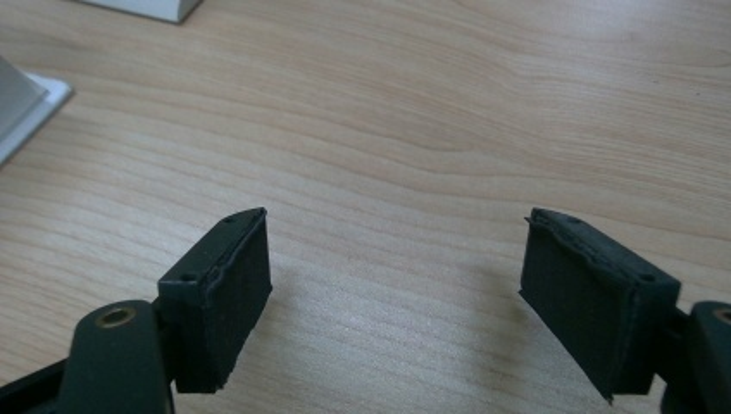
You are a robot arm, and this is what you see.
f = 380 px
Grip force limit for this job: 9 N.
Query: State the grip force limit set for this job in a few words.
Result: 9 N
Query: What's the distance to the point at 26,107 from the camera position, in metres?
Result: 0.137 metres.
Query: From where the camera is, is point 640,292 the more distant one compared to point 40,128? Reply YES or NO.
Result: NO.
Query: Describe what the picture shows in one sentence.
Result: Two black gripper fingers are held apart over a light wood-grain surface, with parts of pale objects visible at the upper left.
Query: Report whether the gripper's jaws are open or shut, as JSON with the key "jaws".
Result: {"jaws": "open"}
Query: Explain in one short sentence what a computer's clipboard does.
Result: It temporarily holds copied or cut data so it can be pasted elsewhere.
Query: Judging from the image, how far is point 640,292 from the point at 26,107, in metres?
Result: 0.192 metres.
